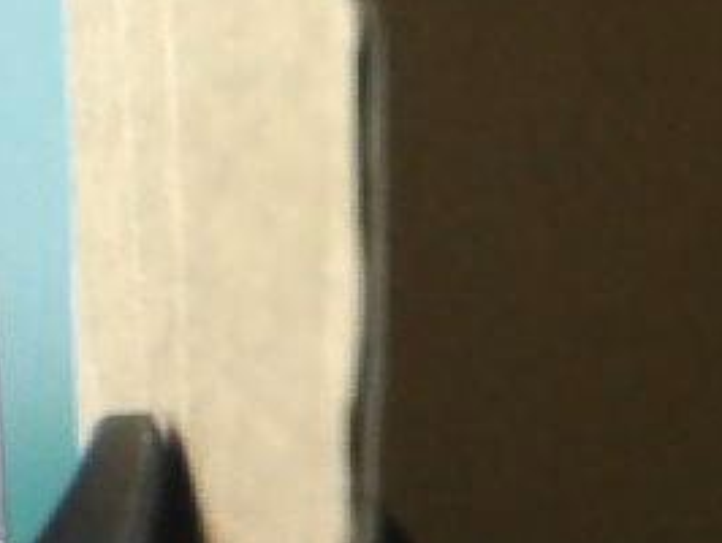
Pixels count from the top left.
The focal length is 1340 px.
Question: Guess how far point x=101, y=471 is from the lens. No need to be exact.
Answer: The camera depth at point x=101, y=471 is 10 cm.

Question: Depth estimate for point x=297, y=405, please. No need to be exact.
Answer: Point x=297, y=405 has a depth from the camera of 8 cm.

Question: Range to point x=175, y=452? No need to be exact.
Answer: The distance from the camera to point x=175, y=452 is 11 cm.

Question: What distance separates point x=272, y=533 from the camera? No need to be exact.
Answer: Seen from the camera, point x=272, y=533 lies at a depth of 9 cm.

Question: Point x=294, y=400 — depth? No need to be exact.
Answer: The depth of point x=294, y=400 is 8 cm.

